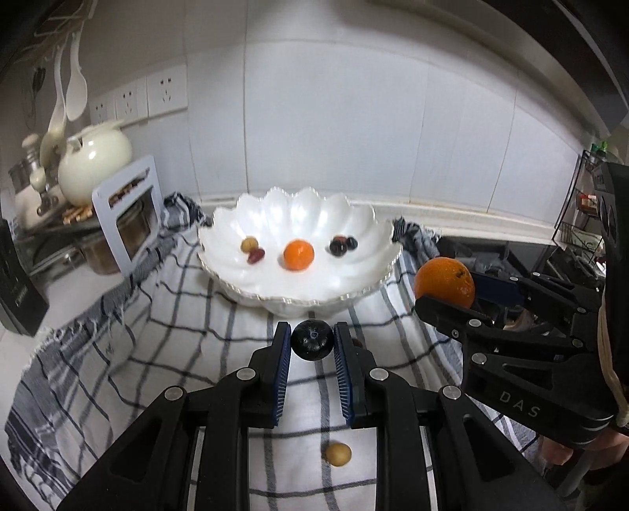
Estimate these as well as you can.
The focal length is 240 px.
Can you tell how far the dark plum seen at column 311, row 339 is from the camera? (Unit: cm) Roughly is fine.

11

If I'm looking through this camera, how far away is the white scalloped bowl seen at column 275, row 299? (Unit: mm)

225

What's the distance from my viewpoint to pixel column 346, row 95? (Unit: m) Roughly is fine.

0.34

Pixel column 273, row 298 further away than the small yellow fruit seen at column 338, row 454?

Yes.

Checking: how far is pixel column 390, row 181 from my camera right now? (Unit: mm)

452

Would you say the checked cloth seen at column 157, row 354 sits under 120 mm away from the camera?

No.

